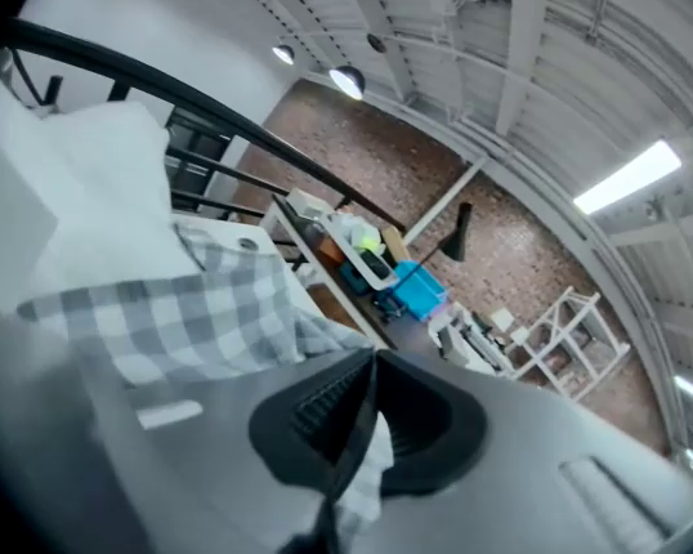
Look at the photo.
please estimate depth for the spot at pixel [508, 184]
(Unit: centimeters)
about 186.6 centimeters

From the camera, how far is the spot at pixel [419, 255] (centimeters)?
about 261.8 centimeters

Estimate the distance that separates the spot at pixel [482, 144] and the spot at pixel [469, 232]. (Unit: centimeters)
about 130.3 centimeters

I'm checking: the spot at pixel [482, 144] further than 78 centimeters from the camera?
yep

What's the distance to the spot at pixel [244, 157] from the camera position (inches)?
about 197.7 inches

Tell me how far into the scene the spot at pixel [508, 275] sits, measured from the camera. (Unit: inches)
about 79.0 inches

